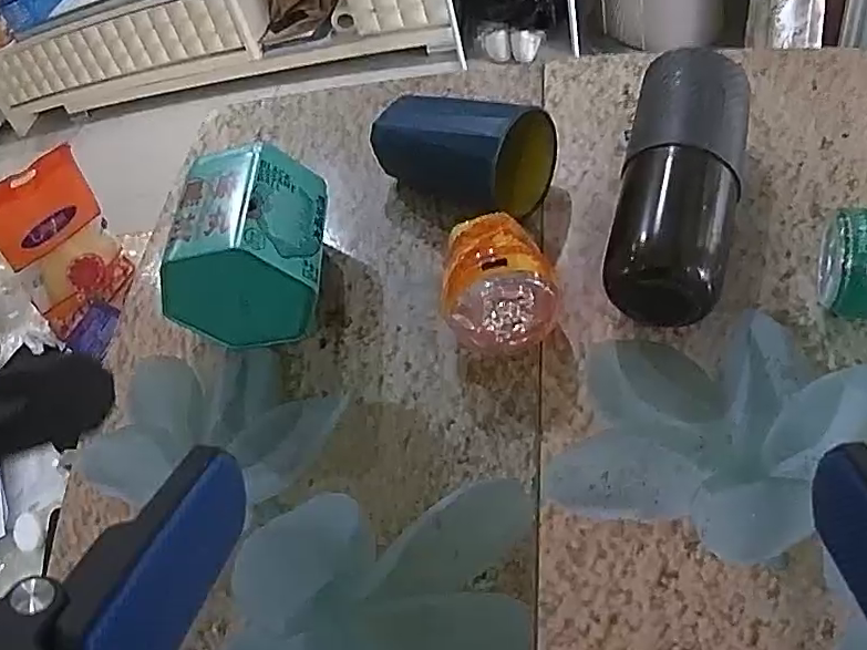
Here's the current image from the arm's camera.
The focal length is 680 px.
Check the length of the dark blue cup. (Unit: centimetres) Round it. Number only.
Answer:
13
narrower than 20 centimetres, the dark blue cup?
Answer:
yes
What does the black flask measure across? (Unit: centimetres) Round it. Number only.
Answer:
7
